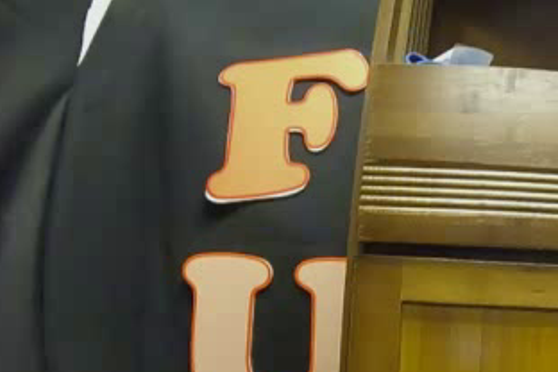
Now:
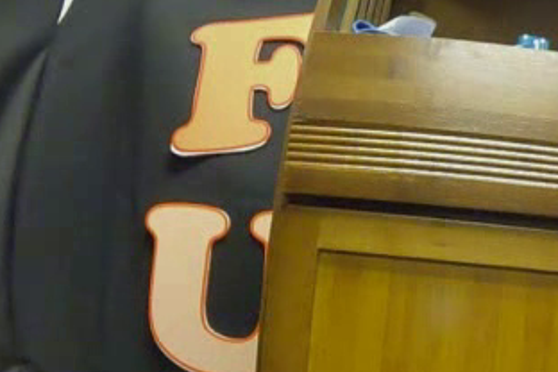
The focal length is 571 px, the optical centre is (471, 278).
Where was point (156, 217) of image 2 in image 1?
[194, 267]
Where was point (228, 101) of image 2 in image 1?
[262, 144]
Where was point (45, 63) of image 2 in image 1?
[68, 106]
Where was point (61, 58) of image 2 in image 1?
[84, 101]
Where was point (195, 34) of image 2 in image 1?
[223, 75]
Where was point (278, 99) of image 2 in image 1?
[315, 141]
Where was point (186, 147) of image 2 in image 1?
[222, 193]
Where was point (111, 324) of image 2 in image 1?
out of view
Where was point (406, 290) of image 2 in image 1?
[501, 341]
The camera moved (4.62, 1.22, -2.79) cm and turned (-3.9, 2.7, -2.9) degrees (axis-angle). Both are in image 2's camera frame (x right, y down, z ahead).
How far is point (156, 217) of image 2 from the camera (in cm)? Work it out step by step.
In image 1: (194, 267)
Lens distortion: too large to triangulate
Depth by eye ≈ 88.8 cm
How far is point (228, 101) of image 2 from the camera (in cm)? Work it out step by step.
In image 1: (262, 144)
Lens distortion: too large to triangulate
Depth by eye ≈ 91.5 cm
